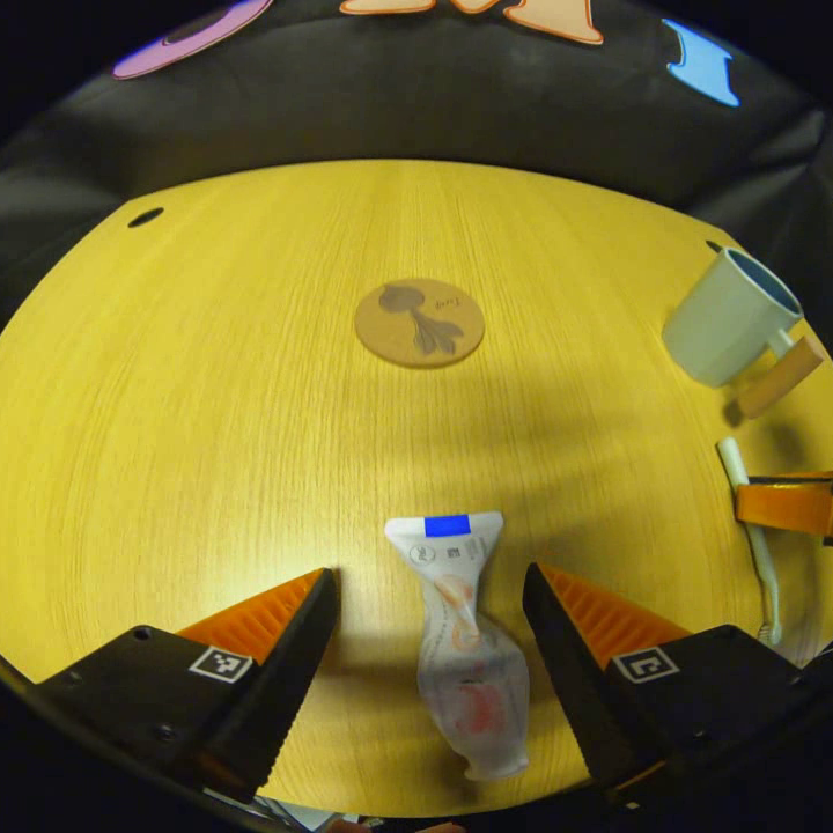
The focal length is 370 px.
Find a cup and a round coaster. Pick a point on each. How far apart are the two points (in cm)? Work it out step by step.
Cup: pixel (735, 316), depth ≈ 16.8 cm
Round coaster: pixel (420, 322), depth ≈ 22.6 cm
Difference in the image plane ≈ 20.0 cm
Depth difference = 22.6 - 16.8 = 5.8 cm
Straight-line distance = sqrt(difference in the image plane^2 + depth difference^2) = sqrt(20.0^2 + 5.8^2) = 20.8 cm
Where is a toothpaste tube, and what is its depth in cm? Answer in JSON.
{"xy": [472, 663], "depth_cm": 11.9}
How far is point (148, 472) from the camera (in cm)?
16.0
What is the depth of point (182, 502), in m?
0.16
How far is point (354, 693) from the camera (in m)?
0.12
